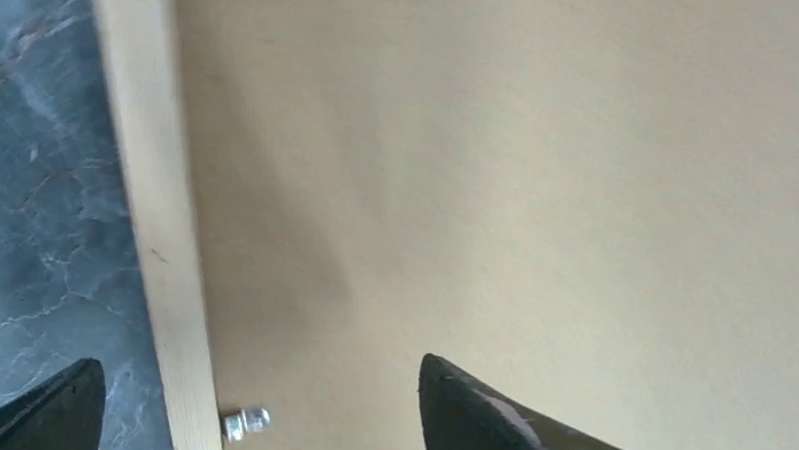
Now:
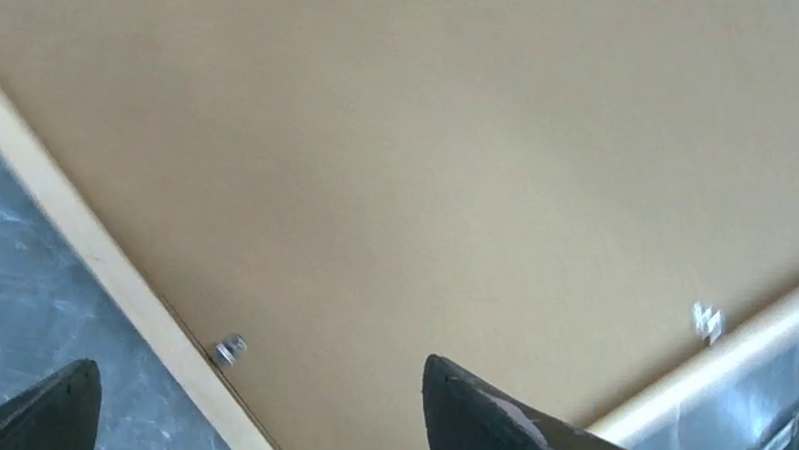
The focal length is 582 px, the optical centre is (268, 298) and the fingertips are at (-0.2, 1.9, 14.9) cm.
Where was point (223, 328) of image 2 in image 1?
[254, 396]
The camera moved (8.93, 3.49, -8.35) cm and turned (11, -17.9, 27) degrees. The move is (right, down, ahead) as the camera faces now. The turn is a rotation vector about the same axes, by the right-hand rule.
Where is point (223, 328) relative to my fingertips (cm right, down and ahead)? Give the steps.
In image 1: (254, 396)
Lens distortion: small
With the camera's turn undone = (254, 396) rotated by (-11, 17.9, -27) degrees = (519, 472)
Disparity in x = 519 − 223 = 296 px
Pixels from centre = 519 − 268 = 251 px
Depth = (focal length × move right − pixels from centre × move ahead) ÷ disparity = (582 × 8.93 − 251 × (-8.35)) ÷ 296 = (5197.26 − (-2095.85)) ÷ 296 = 7293.11 ÷ 296 = 24.6 cm
Right of the camera = (x − centre x) × depth ÷ focal length = (223 − 268) × 24.6 ÷ 582 = -1.9 cm
Down from the camera = (y − centre y) × depth ÷ focal length = (328 − 298) × 24.6 ÷ 582 = 1.3 cm
From the fingertips = (right, down, depth) − fingertips = (-1.9, 1.3, 24.6) − (-0.2, 1.9, 14.9) = (-1.7, -0.6, 9.7) cm
Between the fingers? no
